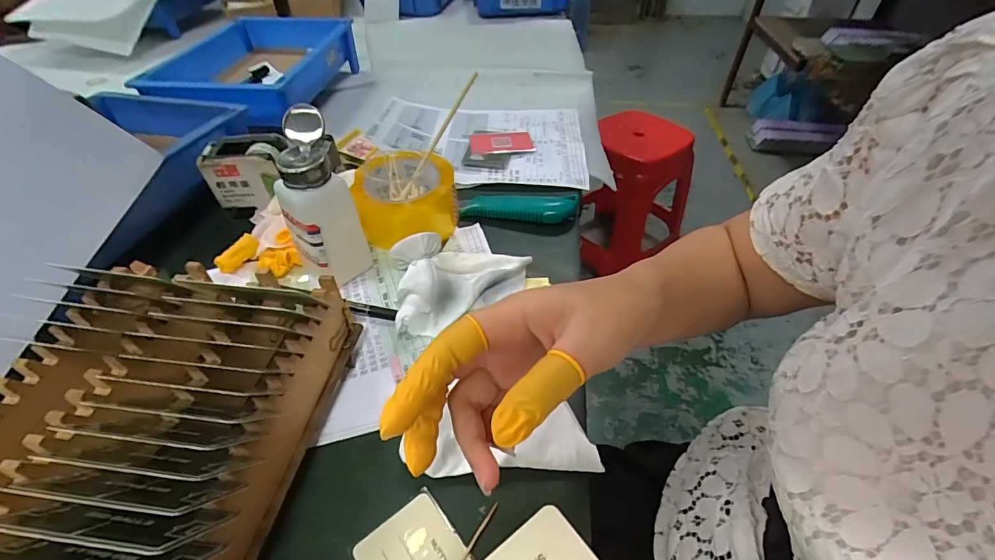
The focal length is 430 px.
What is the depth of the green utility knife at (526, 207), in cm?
49.5
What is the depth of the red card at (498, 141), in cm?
59.0
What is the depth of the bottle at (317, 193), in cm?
38.4
